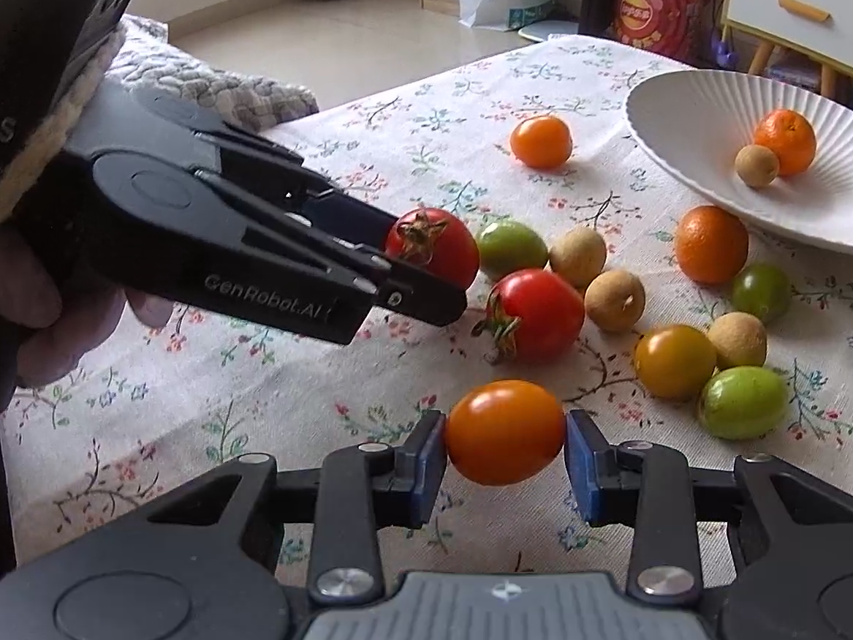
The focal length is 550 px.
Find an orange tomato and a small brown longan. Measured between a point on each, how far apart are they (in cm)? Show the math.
Orange tomato: pixel (506, 433), depth ≈ 13.1 cm
Small brown longan: pixel (756, 166), depth ≈ 28.9 cm
Difference in the image plane ≈ 18.4 cm
Depth difference = 28.9 - 13.1 = 15.8 cm
Total distance = √(difference in the image plane² + depth difference²) = √(18.4² + 15.8²) = 24.3 cm
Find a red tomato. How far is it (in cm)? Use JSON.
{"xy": [436, 243], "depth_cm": 20.4}
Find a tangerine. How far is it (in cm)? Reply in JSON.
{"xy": [787, 142], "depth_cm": 28.8}
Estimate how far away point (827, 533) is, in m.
0.060
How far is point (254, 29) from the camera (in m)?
1.715
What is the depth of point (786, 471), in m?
0.082
